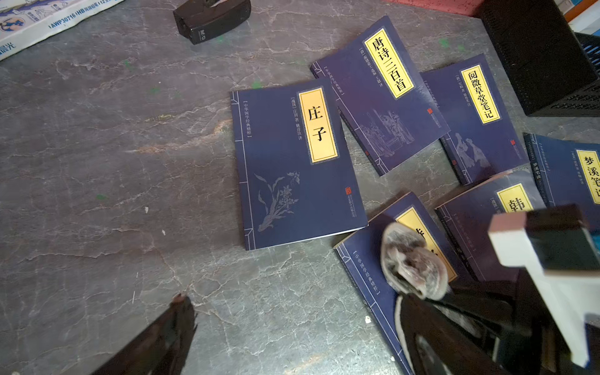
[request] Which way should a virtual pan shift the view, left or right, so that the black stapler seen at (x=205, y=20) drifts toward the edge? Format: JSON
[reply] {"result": "right"}
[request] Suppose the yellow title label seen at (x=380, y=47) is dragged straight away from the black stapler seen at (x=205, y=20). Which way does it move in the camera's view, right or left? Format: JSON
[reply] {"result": "right"}
